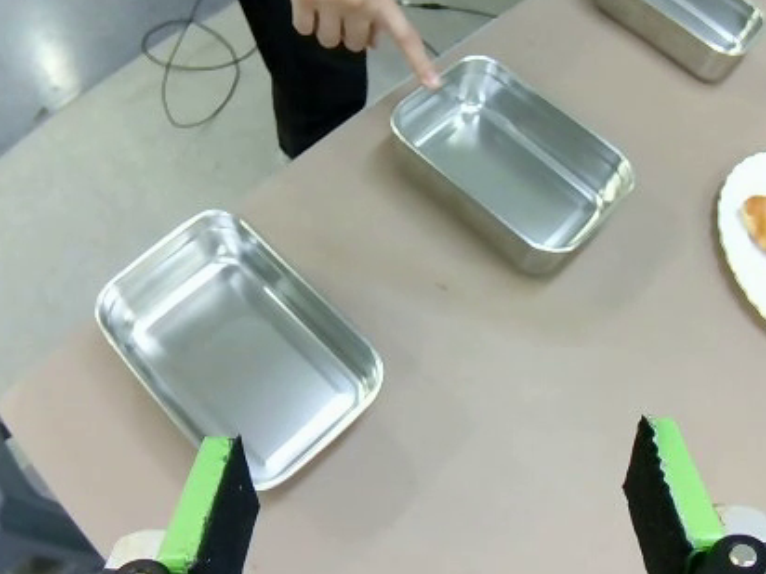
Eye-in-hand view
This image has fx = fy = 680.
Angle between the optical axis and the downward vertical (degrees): 26
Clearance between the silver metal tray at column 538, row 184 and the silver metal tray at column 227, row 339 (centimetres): 12.7
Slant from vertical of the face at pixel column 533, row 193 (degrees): 89
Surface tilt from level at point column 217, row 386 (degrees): 2
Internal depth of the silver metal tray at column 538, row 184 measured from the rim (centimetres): 4.9
